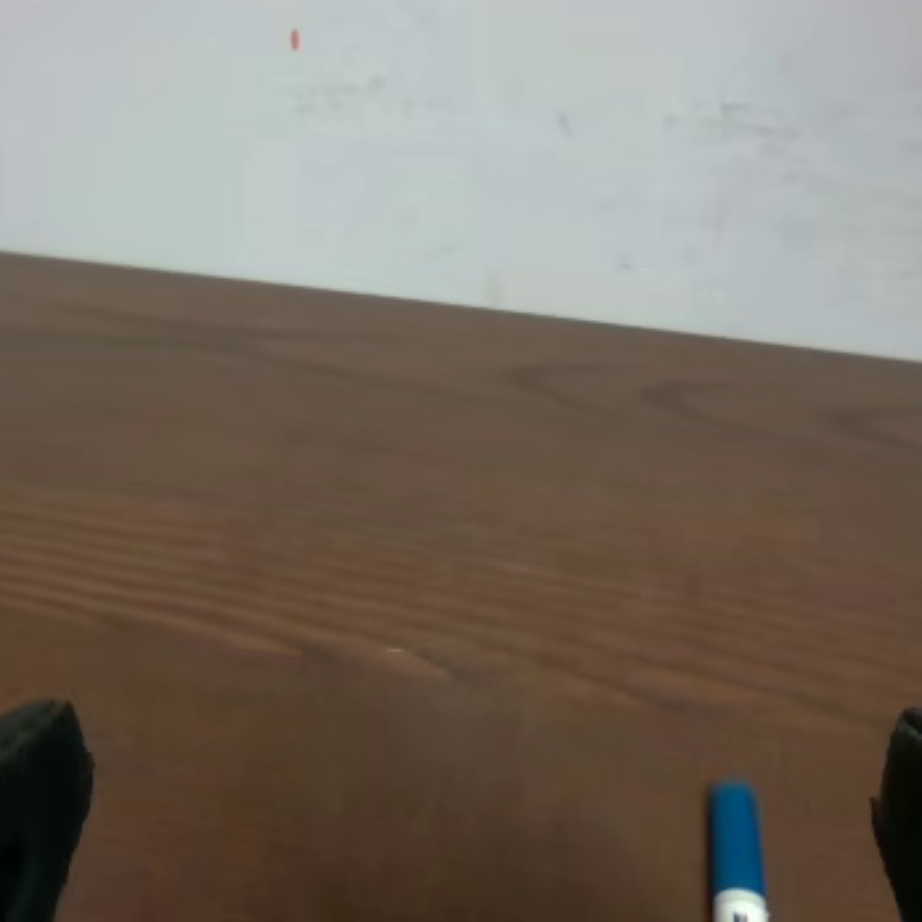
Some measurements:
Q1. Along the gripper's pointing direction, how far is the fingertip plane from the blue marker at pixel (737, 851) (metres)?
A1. around 0.109 metres

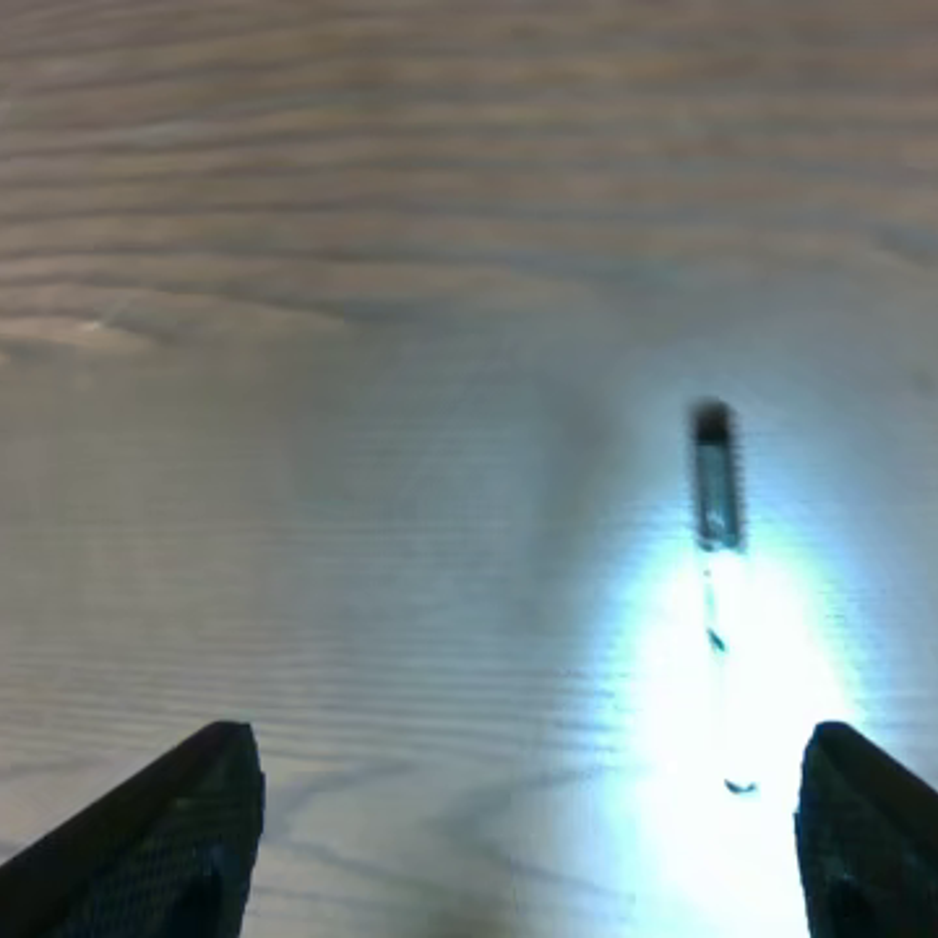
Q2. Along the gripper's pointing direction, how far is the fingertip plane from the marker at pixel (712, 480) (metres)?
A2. around 0.179 metres

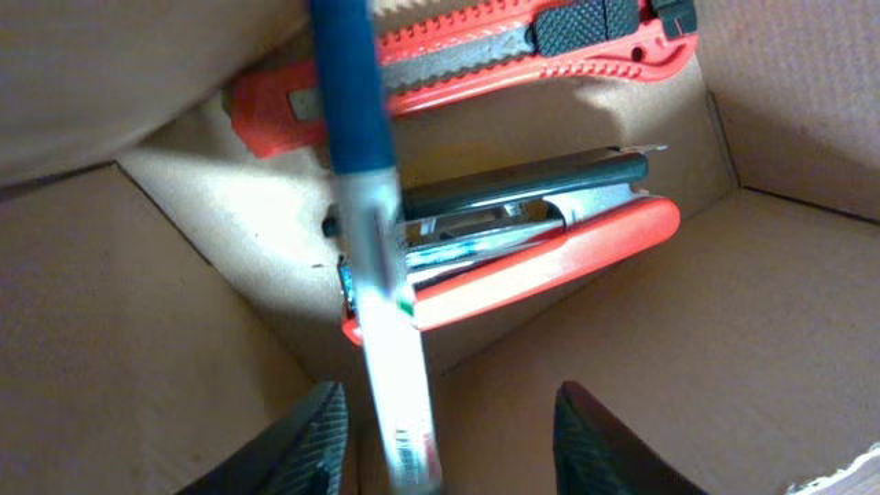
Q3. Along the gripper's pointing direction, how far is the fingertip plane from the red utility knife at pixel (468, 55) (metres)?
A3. around 0.079 metres

